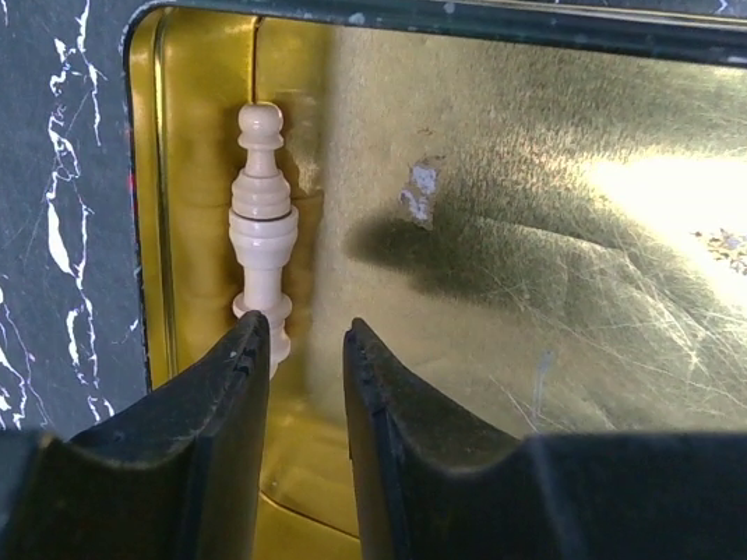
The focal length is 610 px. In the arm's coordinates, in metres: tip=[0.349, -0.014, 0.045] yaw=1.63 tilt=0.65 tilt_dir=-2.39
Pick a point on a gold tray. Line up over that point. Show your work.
Gold tray: pixel (638, 275)
Where the gripper would land: (341, 291)
Gap right in the picture ≈ 0.071 m
Gap up in the picture ≈ 0.019 m
Picture right, in the arm's axes = (cos(yaw), sin(yaw)) = (cos(1.63), sin(1.63)) = (-0.059, 0.998)
Picture up, in the arm's axes = (-sin(yaw), cos(yaw)) = (-0.998, -0.059)
Move = gap right · picture right + gap up · picture up = 0.071 · (-0.059, 0.998) + 0.019 · (-0.998, -0.059) = (-0.023, 0.070) m
Goal = tip + move = (0.349, -0.014) + (-0.023, 0.070) = (0.326, 0.056) m
Distance to move = √((-0.023)² + 0.070²) = 0.074 m
Already lined up (within 0.02 m)? 0.074 ≥ 0.02, so no
